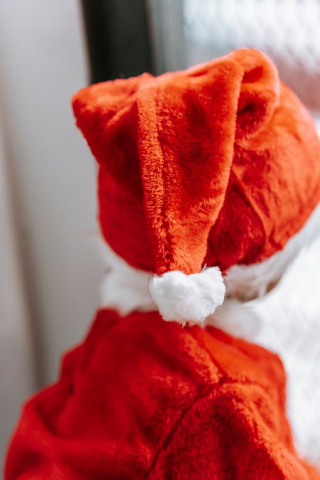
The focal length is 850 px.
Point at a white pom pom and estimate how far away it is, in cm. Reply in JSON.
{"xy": [187, 294], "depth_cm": 63.7}
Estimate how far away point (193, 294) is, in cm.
64.0
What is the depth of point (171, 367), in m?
0.814
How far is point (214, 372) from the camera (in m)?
0.784
